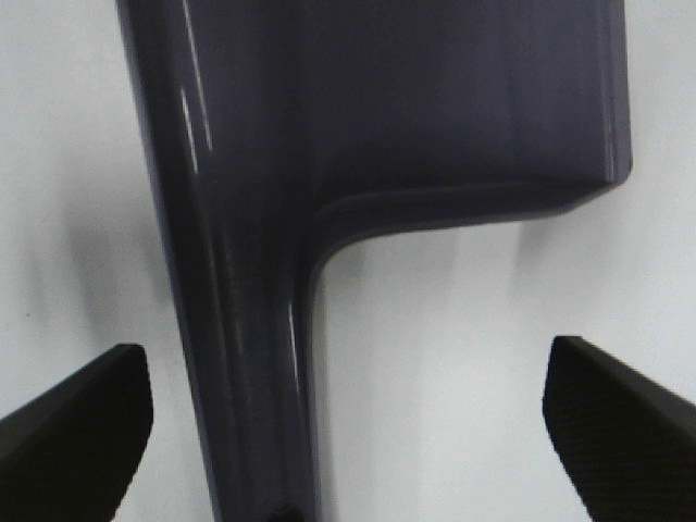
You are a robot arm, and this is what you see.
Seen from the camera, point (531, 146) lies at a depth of 14.8cm.
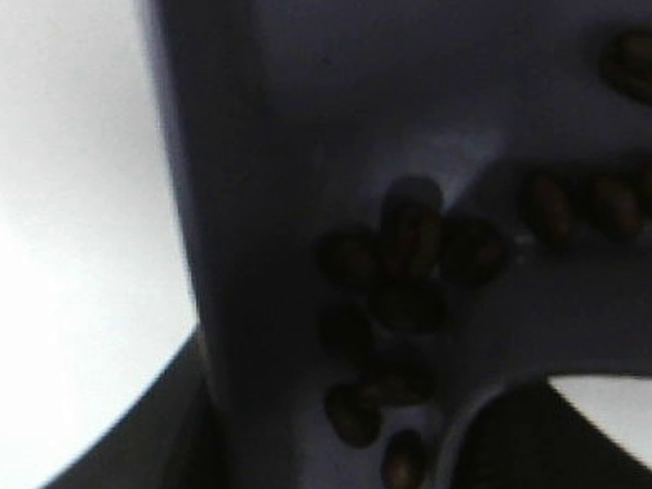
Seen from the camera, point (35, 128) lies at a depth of 12.1cm.
